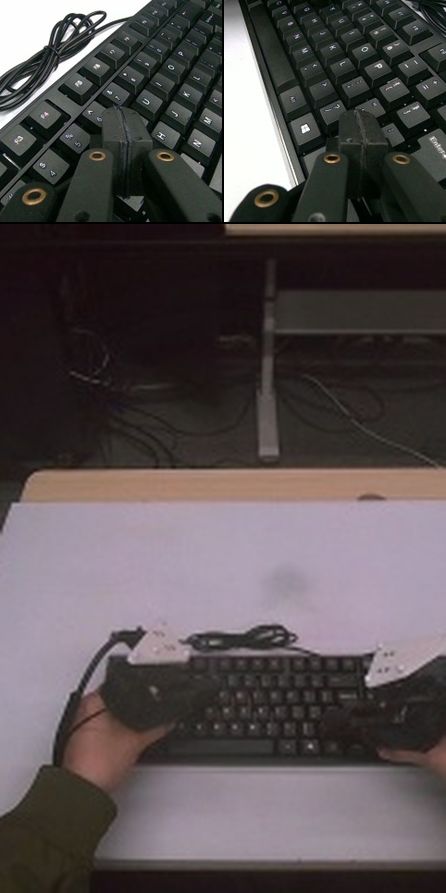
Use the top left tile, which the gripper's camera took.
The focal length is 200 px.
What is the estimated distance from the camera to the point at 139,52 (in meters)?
0.153

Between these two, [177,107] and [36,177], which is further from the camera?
[177,107]

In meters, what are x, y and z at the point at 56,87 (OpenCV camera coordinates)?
(-0.034, -0.015, 0.125)

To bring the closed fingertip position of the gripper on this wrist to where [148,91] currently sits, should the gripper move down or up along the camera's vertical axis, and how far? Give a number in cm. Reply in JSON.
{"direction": "up", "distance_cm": 2.0}

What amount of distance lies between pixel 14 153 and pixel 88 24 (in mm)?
137

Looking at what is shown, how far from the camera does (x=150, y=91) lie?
0.134 meters

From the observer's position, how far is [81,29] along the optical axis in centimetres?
18.6

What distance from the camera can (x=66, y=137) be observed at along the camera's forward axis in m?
0.105

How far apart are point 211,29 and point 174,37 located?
0.042 meters

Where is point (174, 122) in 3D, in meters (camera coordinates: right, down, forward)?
(0.038, 0.007, 0.123)

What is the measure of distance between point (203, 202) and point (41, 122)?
8.5cm

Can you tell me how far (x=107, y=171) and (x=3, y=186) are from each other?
0.201ft

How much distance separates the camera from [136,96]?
0.135 meters

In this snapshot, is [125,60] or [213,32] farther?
[213,32]

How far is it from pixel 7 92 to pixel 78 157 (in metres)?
0.074

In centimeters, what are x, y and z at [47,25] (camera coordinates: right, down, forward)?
(-5.9, -7.9, 18.2)

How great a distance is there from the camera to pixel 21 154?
0.097m

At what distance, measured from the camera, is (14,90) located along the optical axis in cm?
13.5

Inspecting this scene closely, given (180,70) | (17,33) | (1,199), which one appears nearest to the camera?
(1,199)

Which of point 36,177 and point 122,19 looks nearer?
point 36,177

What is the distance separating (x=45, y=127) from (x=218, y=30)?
0.170m

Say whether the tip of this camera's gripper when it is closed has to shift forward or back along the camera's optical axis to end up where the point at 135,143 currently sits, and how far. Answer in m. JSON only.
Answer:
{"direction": "back", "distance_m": 0.038}

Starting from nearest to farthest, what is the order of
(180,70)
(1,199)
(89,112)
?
(1,199)
(89,112)
(180,70)

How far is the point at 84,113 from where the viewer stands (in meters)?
0.115

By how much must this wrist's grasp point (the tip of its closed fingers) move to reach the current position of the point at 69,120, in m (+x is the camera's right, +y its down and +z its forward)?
(-0.027, -0.002, 0.001)

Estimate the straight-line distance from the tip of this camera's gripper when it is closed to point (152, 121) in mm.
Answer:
23

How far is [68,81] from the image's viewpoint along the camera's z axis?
12.4 cm
